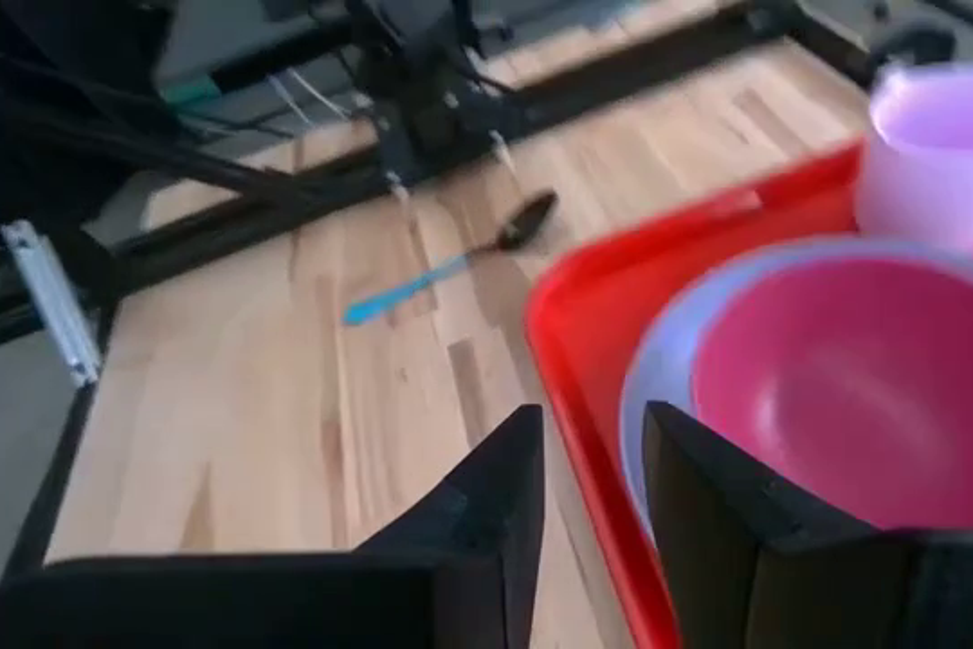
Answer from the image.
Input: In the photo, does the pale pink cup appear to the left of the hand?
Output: no
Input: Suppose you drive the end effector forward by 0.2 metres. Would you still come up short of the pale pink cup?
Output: yes
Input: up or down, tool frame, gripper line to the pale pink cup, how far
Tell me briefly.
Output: A correction of 0.05 metres up.
